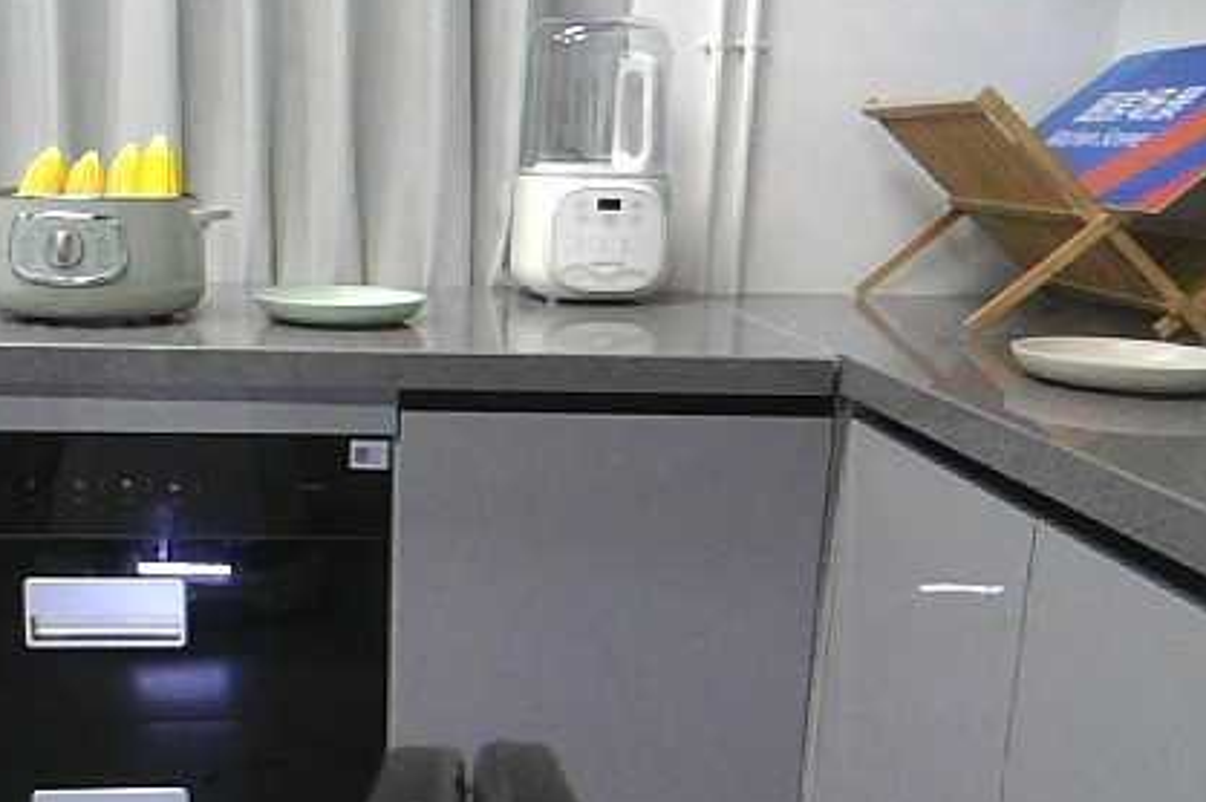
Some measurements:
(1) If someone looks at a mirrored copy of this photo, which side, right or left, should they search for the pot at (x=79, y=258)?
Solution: right
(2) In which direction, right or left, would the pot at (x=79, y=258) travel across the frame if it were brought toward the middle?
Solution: right
